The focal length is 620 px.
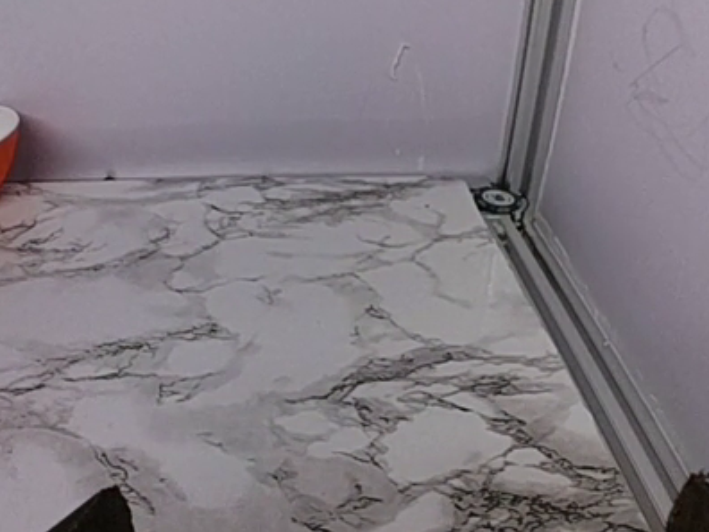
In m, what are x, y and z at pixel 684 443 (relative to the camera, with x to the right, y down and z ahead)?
(0.180, 0.101, 0.299)

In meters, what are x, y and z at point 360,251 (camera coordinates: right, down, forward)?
(0.004, -0.009, 0.388)

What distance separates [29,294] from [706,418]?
38.3cm

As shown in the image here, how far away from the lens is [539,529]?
8.85 inches

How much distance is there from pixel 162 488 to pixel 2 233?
247 mm

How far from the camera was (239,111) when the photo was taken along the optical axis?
0.470 meters

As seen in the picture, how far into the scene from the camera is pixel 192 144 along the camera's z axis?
47.9 cm

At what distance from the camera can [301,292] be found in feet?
1.148

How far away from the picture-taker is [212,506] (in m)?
0.230

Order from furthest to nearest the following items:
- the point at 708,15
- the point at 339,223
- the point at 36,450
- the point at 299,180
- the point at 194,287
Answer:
1. the point at 299,180
2. the point at 339,223
3. the point at 194,287
4. the point at 708,15
5. the point at 36,450

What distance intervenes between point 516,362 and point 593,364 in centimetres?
4.3

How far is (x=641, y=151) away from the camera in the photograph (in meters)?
0.347

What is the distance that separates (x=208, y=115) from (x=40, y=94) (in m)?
0.142

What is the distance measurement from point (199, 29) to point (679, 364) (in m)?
0.398

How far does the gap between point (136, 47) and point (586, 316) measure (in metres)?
0.369

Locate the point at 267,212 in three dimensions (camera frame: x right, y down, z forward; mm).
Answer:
(-60, -37, 423)

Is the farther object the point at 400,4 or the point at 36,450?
the point at 400,4

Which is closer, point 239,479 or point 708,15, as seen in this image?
point 239,479

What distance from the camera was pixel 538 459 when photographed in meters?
0.255

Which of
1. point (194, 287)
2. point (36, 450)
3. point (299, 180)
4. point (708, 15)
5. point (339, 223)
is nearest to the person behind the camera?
point (36, 450)

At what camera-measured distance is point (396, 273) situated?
0.371 metres

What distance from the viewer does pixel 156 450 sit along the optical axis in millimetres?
251

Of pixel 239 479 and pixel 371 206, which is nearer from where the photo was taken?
pixel 239 479
